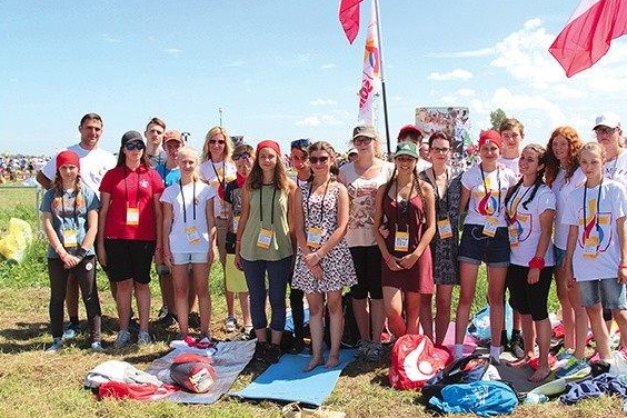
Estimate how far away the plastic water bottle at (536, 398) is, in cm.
400.8
